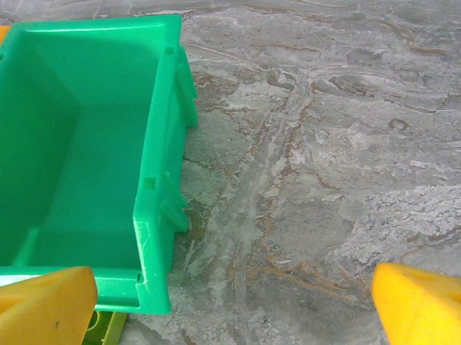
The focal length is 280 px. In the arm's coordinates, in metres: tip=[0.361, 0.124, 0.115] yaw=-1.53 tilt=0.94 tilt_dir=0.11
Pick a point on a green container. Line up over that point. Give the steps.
Green container: pixel (98, 93)
Where the gripper would land: (249, 300)
Offset right in the picture: about -0.121 m
Offset up in the picture: about 0.162 m
Picture right, in the arm's axes = (cos(yaw), sin(yaw)) = (cos(-1.53), sin(-1.53)) = (0.041, -0.999)
Picture up, in the arm's axes = (-sin(yaw), cos(yaw)) = (0.999, 0.041)
Move = offset right * picture right + offset up * picture up = -0.121 * (0.041, -0.999) + 0.162 * (0.999, 0.041) = (0.157, 0.128) m
Target = tip + move = (0.361, 0.124) + (0.157, 0.128) = (0.518, 0.252) m
Length of the move = sqrt(0.157^2 + 0.128^2) = 0.203 m
Lined up to begin with (within 0.02 m)? 0.203 >= 0.02, so no
